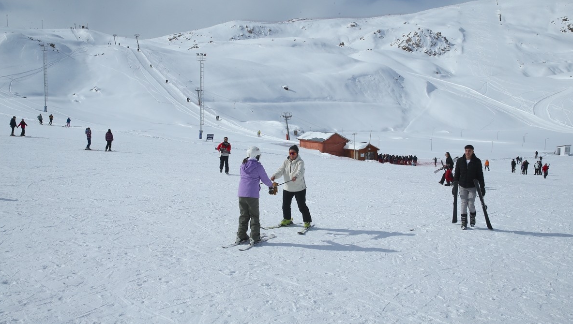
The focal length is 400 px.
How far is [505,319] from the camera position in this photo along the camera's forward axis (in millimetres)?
4513

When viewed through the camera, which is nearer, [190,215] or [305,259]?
[305,259]

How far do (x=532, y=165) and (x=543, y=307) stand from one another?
40.8 meters

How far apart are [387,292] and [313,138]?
4133 cm

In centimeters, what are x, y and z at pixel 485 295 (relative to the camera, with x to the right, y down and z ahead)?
(251, 168, 506)

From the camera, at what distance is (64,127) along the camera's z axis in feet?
107

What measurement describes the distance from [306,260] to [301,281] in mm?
727

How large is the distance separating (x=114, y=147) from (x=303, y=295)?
19571 millimetres

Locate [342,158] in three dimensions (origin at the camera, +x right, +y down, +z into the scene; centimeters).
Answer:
(513, -33, 3654)

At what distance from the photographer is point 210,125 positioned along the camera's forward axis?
5726 centimetres

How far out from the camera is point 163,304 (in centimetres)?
436

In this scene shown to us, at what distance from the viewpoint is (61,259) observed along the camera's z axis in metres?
5.59

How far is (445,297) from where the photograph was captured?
4.92 metres

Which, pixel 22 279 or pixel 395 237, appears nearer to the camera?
pixel 22 279

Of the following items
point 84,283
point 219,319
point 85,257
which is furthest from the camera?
point 85,257

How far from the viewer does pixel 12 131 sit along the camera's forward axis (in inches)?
881

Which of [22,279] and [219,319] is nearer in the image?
[219,319]

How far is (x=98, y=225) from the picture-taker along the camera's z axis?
7397 mm

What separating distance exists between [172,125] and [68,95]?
29.8 meters

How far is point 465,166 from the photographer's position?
25.8ft

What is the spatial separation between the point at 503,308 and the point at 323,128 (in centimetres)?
6731

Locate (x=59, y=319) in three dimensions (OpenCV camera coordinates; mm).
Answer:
(-2275, 1585, 4025)

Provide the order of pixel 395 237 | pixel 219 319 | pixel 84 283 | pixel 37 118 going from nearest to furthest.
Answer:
1. pixel 219 319
2. pixel 84 283
3. pixel 395 237
4. pixel 37 118
